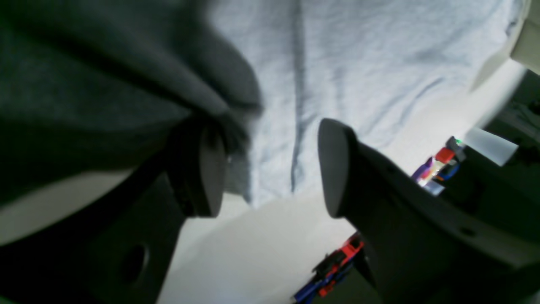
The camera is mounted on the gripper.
distance from camera to point (x=343, y=204) (centimetres)	9.1
